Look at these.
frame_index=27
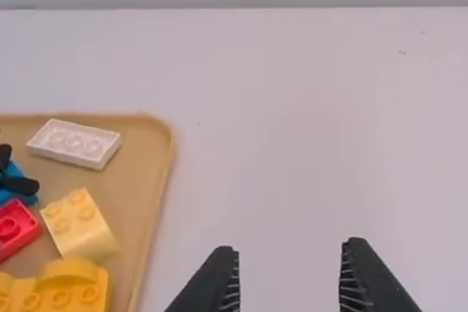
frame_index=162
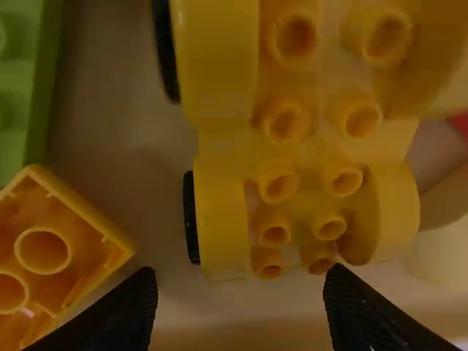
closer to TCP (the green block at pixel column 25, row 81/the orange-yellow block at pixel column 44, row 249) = orange-yellow block
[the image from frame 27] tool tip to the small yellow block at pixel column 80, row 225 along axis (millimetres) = 174
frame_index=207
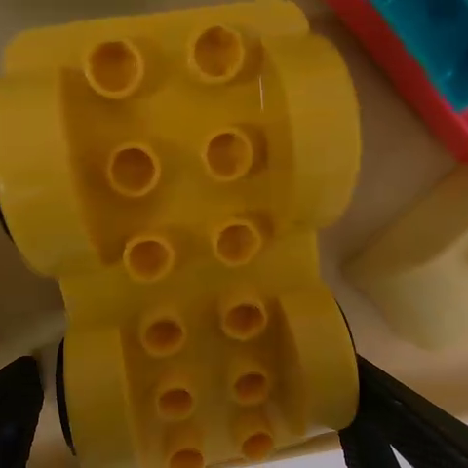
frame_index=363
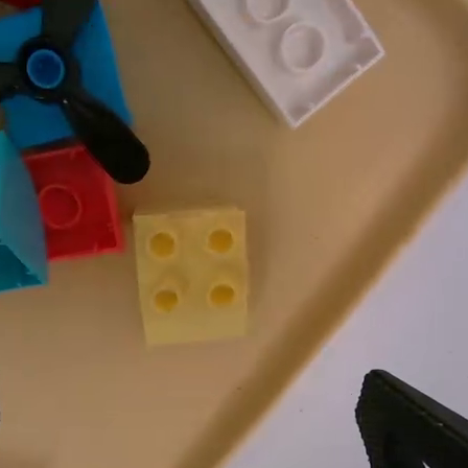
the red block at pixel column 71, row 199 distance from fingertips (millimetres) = 65
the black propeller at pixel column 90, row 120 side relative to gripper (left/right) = left
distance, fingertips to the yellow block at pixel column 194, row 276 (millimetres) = 38
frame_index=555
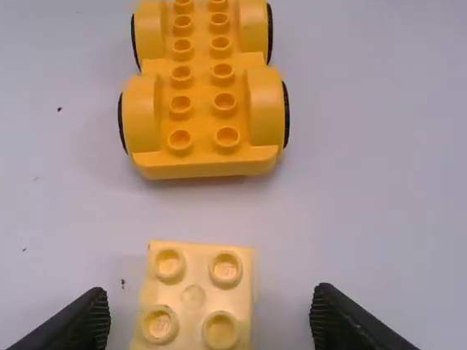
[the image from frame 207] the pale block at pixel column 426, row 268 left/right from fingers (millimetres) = right: 55
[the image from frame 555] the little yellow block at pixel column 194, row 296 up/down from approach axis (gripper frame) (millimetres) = up: 7
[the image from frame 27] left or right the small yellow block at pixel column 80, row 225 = left
